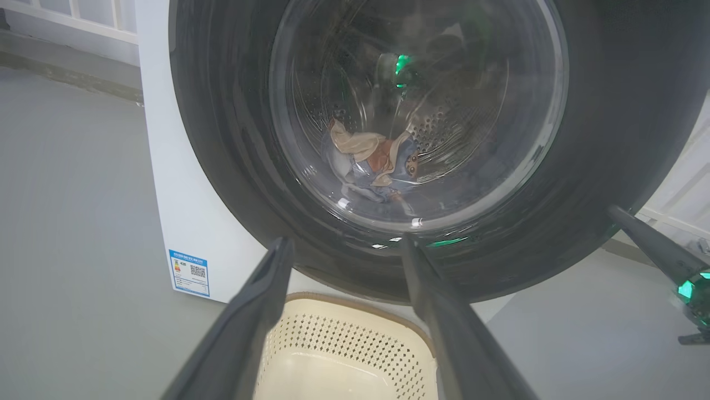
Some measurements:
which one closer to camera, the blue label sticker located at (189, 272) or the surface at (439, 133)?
The surface at (439, 133) is closer.
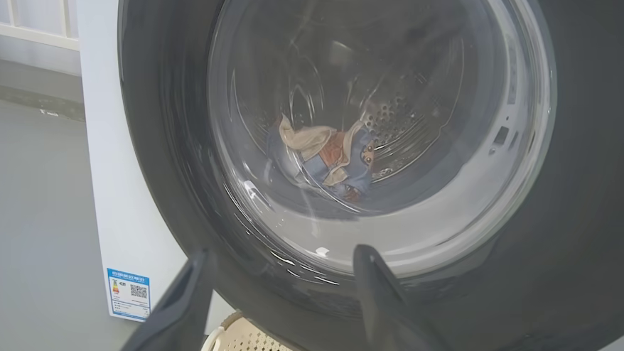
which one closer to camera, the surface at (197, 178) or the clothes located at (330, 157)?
The surface at (197, 178) is closer.
